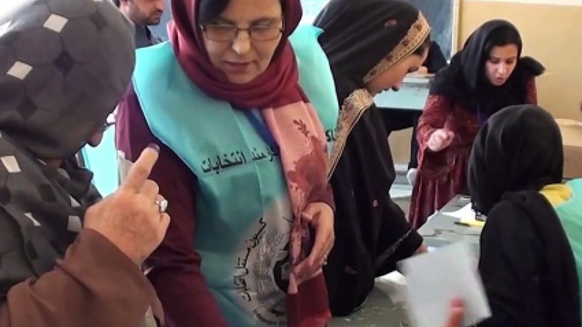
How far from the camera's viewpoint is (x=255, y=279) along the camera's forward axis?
1.49m

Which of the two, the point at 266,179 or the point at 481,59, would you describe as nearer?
the point at 266,179

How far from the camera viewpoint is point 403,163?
6.02 meters

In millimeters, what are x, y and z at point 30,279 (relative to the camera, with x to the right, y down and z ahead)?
(-268, 120, 928)

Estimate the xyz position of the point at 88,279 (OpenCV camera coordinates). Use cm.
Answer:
(-21, 12, 92)

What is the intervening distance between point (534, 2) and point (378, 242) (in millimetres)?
3980

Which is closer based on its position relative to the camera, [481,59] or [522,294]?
[522,294]

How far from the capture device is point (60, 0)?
3.40ft

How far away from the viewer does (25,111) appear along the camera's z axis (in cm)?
100

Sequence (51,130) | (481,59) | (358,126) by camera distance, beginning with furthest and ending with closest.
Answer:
(481,59) → (358,126) → (51,130)

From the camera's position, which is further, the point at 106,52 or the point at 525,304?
the point at 525,304

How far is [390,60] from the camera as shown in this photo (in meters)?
2.10

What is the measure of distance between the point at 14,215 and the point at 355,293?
3.61 feet

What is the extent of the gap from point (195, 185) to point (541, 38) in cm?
470

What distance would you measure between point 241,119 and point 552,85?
4.57 m

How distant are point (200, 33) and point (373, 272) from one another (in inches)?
31.3

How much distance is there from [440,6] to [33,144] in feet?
16.7

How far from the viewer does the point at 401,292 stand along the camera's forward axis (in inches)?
82.6

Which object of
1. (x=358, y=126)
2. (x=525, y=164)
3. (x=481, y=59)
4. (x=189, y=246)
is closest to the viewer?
(x=189, y=246)

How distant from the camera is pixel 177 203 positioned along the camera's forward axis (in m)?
1.37

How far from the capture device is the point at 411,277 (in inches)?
46.7

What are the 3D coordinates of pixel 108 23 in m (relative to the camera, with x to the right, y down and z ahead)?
(-0.22, -0.17, 1.06)

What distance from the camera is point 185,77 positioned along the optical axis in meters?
1.46
